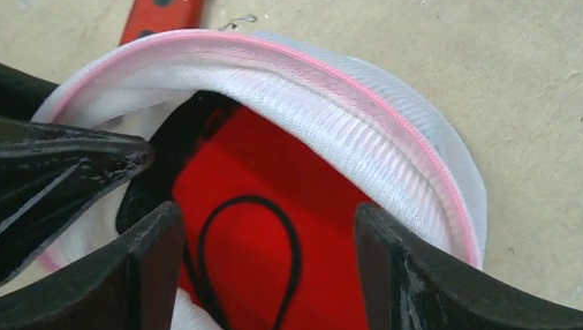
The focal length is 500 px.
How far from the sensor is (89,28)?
277mm

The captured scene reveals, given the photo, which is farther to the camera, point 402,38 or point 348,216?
point 402,38

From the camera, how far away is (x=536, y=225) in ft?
0.774

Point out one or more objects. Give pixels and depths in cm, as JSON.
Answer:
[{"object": "red bra", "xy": [317, 175], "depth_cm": 22.3}]

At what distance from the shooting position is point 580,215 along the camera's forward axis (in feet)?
0.761

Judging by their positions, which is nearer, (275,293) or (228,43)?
(228,43)

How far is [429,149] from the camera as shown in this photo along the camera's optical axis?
5.35 inches

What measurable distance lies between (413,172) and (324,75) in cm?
3.6

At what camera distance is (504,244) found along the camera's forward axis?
0.239 m

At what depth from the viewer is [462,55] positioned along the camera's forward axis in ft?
0.784

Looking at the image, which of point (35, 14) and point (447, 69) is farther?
point (35, 14)

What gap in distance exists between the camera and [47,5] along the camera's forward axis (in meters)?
0.282

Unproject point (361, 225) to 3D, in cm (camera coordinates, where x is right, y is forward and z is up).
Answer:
(1.9, 14.1, -1.7)

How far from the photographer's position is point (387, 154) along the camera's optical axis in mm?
137

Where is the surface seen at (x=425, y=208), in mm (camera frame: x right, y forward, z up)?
(36, 135, -11)

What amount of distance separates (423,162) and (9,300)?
0.102 meters

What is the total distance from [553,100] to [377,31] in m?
0.087

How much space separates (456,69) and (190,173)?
135mm
